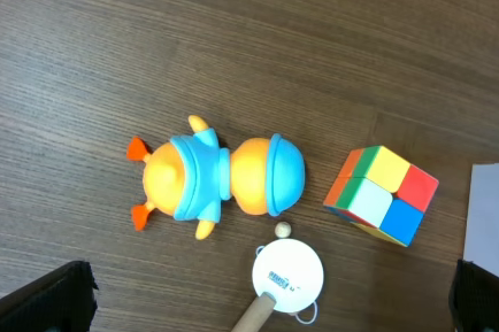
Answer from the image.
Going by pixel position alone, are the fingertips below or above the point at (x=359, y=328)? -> In the picture, the fingertips are above the point at (x=359, y=328).
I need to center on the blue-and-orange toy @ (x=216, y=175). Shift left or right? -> I'd say left.
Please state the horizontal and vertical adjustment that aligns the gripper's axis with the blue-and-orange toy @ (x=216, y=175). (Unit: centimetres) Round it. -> It's 4 cm left and 5 cm down in the gripper's frame.
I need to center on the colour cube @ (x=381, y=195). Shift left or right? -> I'd say right.
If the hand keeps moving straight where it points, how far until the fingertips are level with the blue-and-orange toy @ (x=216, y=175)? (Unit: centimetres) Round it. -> It's 13 cm.
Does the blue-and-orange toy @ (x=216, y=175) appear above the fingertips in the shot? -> Yep.
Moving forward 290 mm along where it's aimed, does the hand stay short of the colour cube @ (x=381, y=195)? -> nope
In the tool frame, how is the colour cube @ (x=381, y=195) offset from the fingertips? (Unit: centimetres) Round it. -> The fingertips will meet the colour cube @ (x=381, y=195) after a gripper-frame move of 7 cm right, 6 cm down and 13 cm forward.
